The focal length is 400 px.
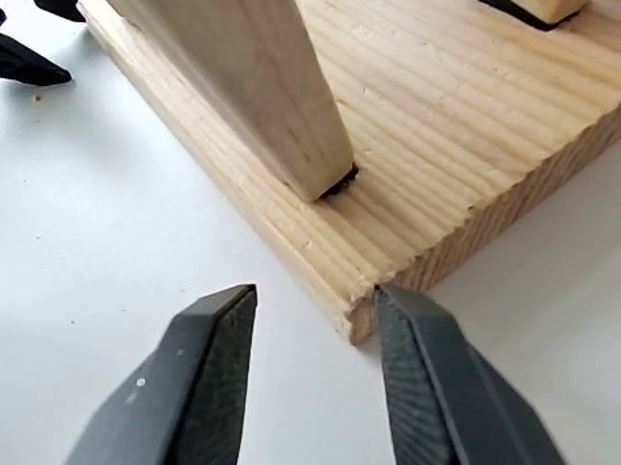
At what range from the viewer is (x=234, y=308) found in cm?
7.9

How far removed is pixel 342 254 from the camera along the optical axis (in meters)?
0.114

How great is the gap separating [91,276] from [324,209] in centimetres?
9.7

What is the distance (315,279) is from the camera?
0.113 meters

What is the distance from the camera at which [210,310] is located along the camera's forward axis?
0.250ft

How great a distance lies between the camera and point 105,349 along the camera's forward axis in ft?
0.445

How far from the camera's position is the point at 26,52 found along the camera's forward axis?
0.769 feet

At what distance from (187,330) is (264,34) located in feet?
0.195

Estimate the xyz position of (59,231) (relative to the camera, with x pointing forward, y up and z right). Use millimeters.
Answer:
(175, 0, -106)

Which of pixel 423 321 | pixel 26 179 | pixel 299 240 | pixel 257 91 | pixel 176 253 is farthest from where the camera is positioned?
pixel 26 179

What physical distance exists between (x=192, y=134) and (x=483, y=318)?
0.122 m

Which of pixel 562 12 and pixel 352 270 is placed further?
pixel 562 12

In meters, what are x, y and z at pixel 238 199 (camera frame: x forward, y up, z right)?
(0.146, 0.011, -0.026)

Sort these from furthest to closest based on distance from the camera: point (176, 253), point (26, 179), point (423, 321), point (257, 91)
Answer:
point (26, 179), point (176, 253), point (257, 91), point (423, 321)

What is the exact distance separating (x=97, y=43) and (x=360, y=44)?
0.178 m

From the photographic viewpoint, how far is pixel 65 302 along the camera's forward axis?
0.499ft

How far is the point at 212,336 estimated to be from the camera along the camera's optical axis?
68 mm

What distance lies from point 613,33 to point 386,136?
0.282 feet

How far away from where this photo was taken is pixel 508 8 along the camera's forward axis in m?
0.158

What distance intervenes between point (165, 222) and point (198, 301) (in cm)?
8.8

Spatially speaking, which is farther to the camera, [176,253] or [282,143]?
[176,253]

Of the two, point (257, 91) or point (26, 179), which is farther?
point (26, 179)

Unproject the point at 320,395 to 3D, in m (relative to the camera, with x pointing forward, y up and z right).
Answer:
(0.107, -0.046, 0.003)
